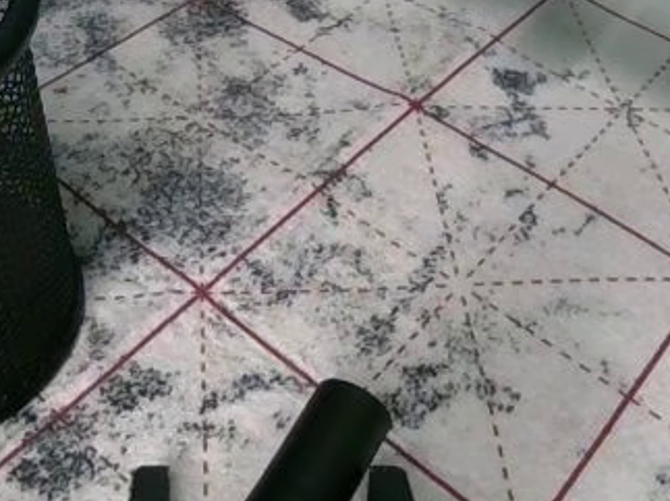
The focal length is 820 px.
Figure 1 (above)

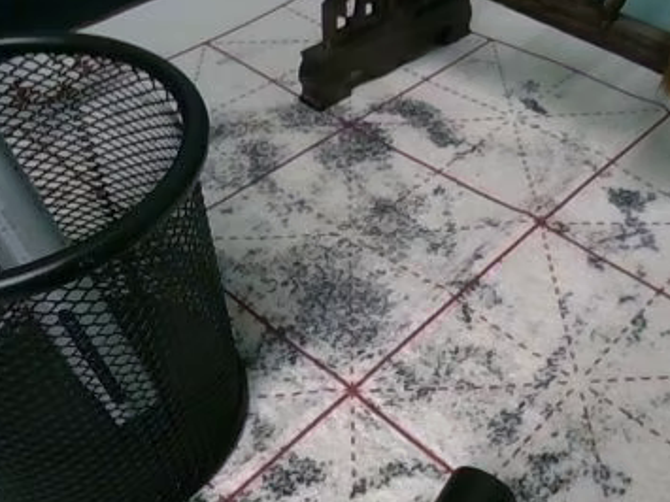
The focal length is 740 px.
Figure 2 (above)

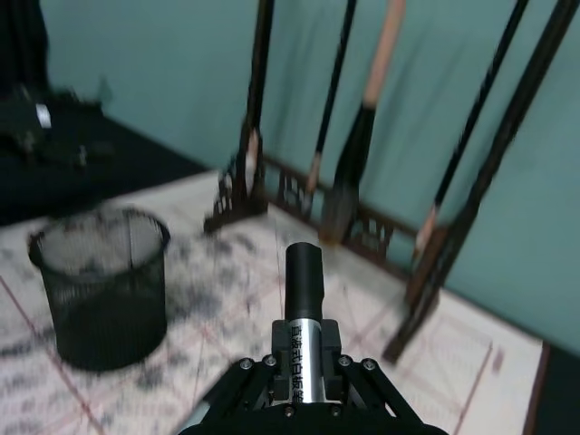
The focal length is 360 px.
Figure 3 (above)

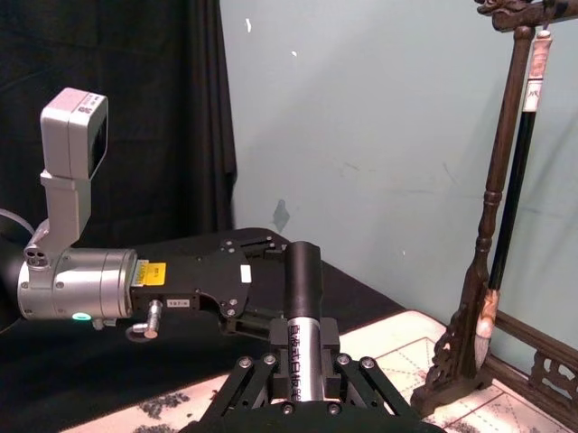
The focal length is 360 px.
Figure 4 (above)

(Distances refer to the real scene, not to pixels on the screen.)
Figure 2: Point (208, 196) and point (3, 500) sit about 5.5 in from each other.
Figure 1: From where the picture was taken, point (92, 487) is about 7.2 in away.
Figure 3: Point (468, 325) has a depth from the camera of 12.5 in.
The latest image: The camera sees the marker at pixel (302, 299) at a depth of 6.4 in.
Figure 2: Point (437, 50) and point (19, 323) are 10.8 in apart.
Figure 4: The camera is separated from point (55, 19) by 25.3 in.
